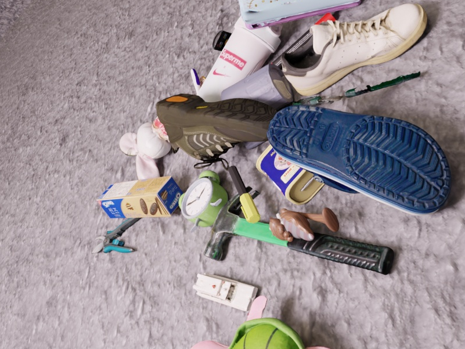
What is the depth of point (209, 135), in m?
0.861
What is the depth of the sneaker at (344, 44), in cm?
85.1
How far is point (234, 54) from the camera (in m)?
0.989
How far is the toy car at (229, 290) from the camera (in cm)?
81.5
